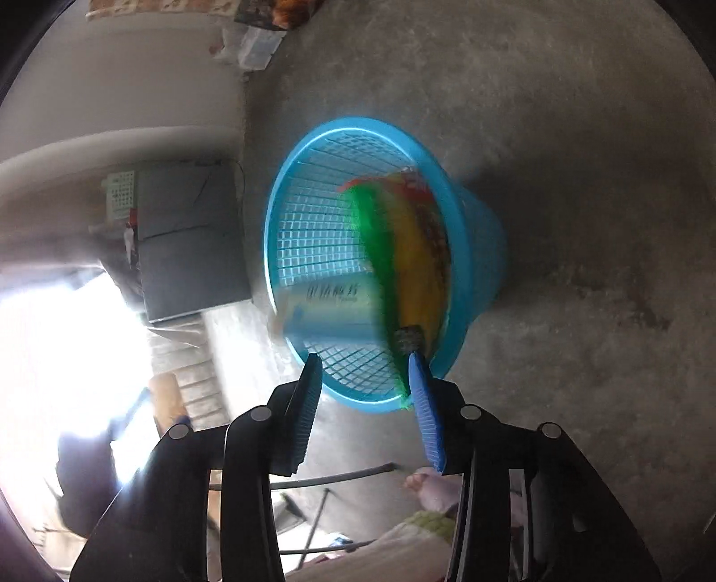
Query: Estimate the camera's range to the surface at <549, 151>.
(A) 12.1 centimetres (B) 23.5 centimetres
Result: B
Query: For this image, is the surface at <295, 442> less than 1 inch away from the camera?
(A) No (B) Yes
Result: A
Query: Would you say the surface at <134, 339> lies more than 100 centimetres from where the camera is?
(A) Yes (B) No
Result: A
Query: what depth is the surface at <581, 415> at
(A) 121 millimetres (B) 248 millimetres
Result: B
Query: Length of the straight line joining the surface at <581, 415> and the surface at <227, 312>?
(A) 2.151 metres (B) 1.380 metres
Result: B
